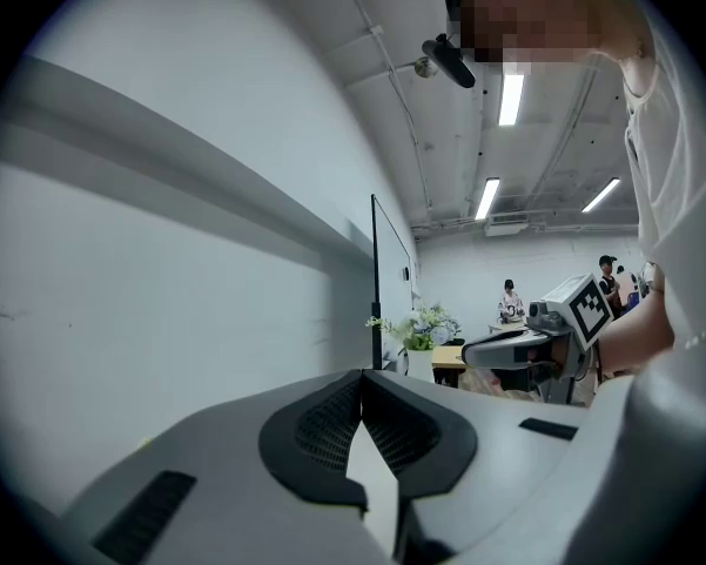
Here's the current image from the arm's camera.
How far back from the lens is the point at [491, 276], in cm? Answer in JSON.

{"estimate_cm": 392.9}

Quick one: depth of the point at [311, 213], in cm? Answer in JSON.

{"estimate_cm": 67.5}

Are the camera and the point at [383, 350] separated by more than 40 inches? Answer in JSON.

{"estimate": false}

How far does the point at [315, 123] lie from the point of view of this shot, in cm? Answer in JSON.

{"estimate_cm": 73.7}

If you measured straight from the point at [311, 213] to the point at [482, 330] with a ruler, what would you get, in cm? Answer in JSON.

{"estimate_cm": 491.6}

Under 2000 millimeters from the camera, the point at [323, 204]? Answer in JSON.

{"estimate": true}

